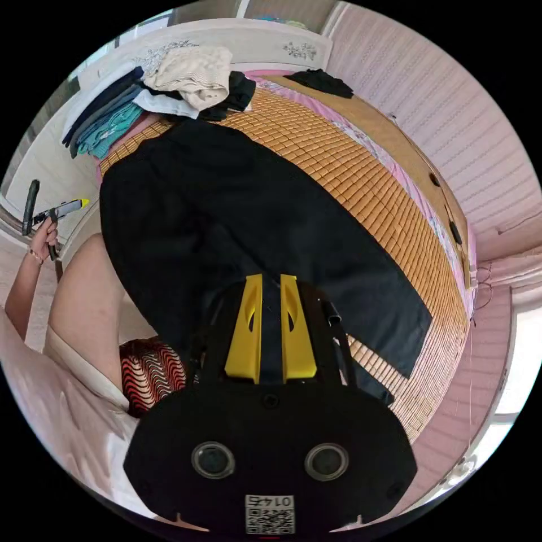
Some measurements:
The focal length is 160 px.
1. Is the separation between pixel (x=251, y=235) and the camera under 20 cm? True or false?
False
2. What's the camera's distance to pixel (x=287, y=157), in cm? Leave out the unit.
40.5
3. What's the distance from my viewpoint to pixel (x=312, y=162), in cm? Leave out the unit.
41.8
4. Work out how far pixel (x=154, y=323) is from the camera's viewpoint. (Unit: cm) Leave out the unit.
25.3
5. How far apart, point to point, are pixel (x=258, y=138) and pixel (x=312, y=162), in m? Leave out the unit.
0.194
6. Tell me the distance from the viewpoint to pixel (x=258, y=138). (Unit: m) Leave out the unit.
0.403
